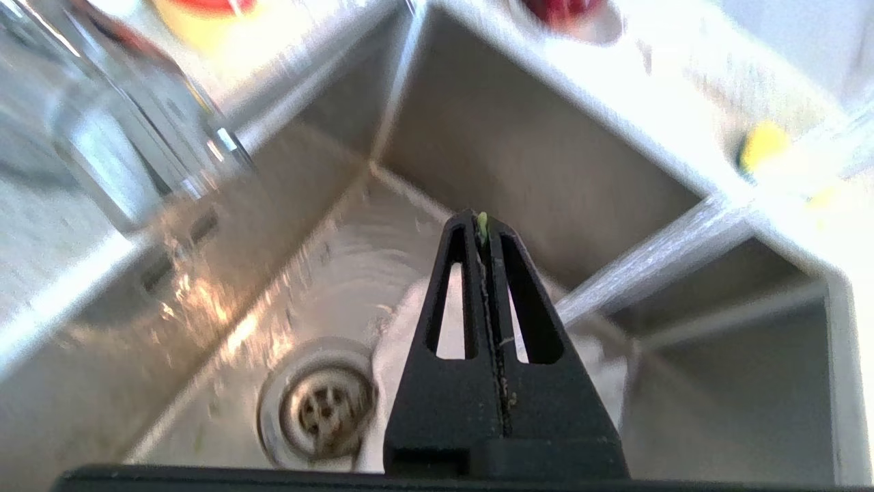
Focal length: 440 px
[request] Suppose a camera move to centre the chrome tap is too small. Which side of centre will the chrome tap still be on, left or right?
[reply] Left.
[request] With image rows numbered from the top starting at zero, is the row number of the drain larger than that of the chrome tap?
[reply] Yes.
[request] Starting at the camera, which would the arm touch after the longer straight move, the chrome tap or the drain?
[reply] The drain.
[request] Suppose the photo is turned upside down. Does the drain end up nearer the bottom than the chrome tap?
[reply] No.
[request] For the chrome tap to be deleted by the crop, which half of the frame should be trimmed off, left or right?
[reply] Left.
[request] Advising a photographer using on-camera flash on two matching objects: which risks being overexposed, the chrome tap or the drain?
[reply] The chrome tap.
